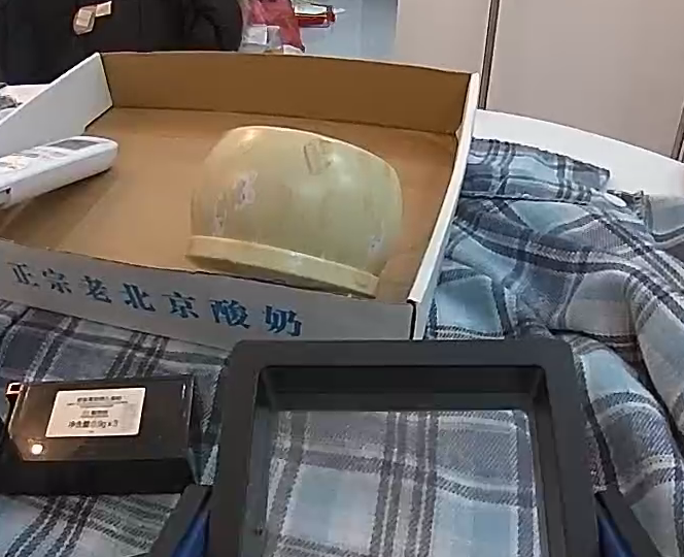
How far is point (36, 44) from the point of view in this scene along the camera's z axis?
132.8cm

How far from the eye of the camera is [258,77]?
0.35 metres

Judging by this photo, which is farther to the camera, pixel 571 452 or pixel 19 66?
pixel 19 66

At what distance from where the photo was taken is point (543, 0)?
134.6 cm

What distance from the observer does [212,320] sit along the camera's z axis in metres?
0.22

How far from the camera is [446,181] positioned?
31.1 cm

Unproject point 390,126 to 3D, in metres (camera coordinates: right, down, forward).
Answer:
(0.026, -0.085, 0.348)

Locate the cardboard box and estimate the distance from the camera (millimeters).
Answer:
[194,304], 214 millimeters

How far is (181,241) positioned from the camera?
27.6 cm

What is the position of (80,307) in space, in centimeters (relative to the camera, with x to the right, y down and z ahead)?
(-10.3, 1.0, 23.4)

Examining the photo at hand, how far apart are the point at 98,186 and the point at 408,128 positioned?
0.562 ft

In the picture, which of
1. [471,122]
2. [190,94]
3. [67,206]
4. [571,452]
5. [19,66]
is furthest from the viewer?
[19,66]

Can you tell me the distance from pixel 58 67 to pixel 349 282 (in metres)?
1.46

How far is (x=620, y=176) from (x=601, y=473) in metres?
0.22

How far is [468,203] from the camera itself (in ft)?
0.98

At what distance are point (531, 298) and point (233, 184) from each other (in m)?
0.13

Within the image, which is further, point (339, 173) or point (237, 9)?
point (237, 9)

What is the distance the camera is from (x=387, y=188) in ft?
0.68
